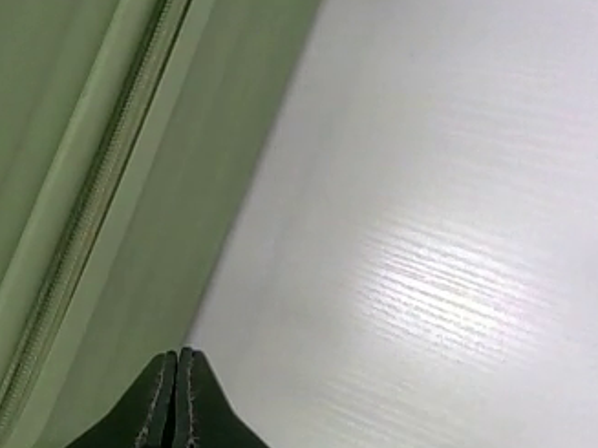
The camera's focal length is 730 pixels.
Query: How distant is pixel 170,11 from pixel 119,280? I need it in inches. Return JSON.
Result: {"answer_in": 3.8}
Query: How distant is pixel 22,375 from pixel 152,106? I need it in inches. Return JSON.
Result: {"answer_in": 4.0}
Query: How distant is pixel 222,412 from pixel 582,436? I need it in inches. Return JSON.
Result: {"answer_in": 8.4}
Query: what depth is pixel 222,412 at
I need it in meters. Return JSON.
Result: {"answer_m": 0.107}
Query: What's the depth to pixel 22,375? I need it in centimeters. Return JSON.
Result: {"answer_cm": 23.3}
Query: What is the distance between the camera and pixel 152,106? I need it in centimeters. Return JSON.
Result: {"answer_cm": 24.5}
